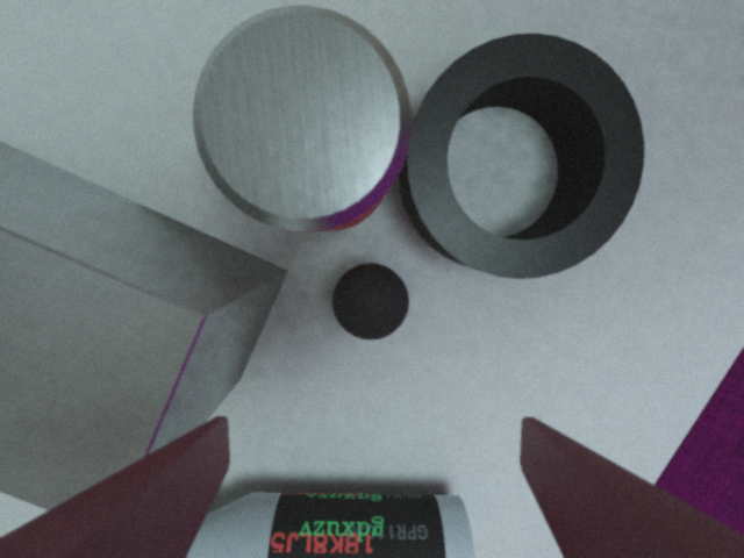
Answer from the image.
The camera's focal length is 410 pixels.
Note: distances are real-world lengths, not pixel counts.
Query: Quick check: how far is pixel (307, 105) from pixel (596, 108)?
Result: 148 mm
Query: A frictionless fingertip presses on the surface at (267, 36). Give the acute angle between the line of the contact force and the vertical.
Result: 0 deg
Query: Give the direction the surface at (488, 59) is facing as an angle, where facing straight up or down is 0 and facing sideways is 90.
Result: 0 deg
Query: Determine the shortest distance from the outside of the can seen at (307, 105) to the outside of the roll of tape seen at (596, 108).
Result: 6 mm
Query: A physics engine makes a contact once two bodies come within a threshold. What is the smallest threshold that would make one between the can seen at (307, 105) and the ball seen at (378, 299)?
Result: 21 mm
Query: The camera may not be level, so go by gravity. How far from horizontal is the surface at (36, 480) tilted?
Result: 0 deg
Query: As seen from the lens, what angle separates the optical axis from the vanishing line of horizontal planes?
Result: 83 deg
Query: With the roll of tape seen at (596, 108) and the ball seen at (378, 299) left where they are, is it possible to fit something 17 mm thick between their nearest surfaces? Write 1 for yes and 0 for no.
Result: 1
